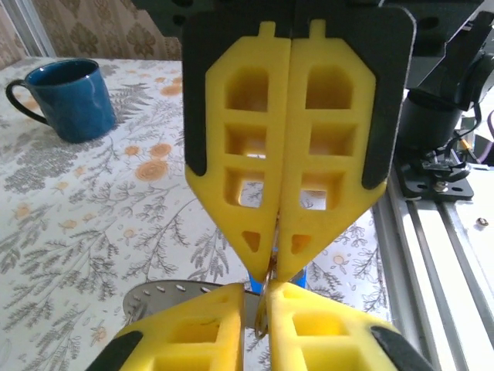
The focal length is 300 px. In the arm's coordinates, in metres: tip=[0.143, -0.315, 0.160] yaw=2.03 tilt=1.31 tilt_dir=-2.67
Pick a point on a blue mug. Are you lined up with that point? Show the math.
Blue mug: pixel (69, 90)
Where the gripper would land if lowered vertically: (255, 296)
Offset right in the picture ≈ -0.222 m
Offset up in the picture ≈ 0.300 m
Picture right, in the arm's axes = (cos(yaw), sin(yaw)) = (cos(2.03), sin(2.03)) = (-0.443, 0.896)
Picture up, in the arm's axes = (-sin(yaw), cos(yaw)) = (-0.896, -0.443)
Move = offset right × picture right + offset up × picture up = -0.222 × (-0.443, 0.896) + 0.300 × (-0.896, -0.443) = (-0.170, -0.332) m
Goal = tip + move = (0.143, -0.315) + (-0.170, -0.332) = (-0.027, -0.647) m
Distance to move = √((-0.170)² + (-0.332)²) = 0.373 m
Lined up (within 0.02 m)? 0.373 ≥ 0.02, so no
